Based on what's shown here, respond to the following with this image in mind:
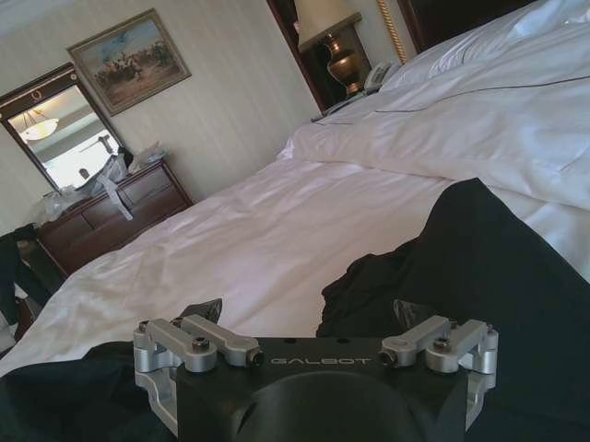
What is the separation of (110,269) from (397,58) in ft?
6.54

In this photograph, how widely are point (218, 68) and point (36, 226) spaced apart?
80.44 inches

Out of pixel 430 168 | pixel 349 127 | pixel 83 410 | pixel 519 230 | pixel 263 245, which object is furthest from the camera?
pixel 349 127

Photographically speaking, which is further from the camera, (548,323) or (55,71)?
(55,71)

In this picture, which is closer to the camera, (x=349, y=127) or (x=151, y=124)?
(x=349, y=127)

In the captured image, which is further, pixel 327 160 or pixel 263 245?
pixel 327 160

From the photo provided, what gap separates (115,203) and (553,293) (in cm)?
302.1

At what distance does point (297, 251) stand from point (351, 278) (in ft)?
0.81

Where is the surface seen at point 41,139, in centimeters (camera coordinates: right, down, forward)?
(-209.0, -70.8, 300.1)

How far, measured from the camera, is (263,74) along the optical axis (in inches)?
136.87

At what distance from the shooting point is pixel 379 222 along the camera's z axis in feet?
1.76

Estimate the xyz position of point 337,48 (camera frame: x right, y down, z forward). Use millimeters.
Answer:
(305, -1135, 2321)

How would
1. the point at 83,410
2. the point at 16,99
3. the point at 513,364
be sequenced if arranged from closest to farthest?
the point at 513,364, the point at 83,410, the point at 16,99

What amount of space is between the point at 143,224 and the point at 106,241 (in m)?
0.32

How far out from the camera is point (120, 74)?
122.91 inches

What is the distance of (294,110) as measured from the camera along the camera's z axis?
3621 mm

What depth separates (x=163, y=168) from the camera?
115.18 inches

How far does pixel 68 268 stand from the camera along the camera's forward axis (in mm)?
2864

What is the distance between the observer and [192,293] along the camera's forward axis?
0.67 meters

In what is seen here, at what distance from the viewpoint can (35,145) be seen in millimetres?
2994

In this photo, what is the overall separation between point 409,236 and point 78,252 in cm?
302.9

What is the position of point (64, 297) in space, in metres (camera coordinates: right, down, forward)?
(-0.764, 0.252, 1.215)

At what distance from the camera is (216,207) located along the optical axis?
4.379 ft
